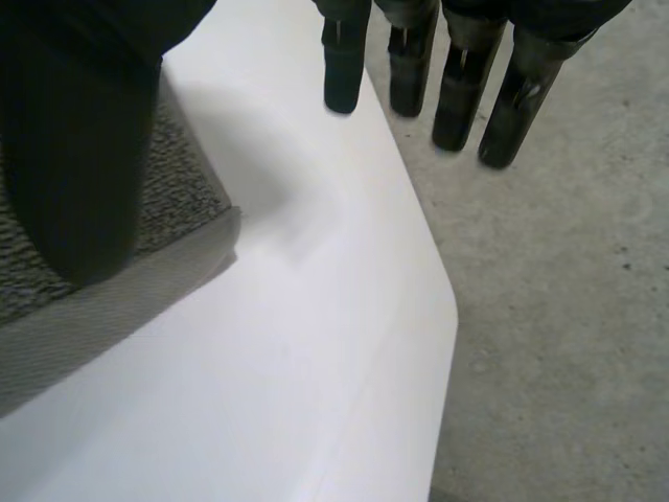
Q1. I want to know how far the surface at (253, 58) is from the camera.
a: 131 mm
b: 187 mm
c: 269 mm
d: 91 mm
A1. c

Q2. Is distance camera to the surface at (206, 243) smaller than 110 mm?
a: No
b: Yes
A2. a

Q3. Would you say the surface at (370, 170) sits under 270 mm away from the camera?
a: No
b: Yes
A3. a

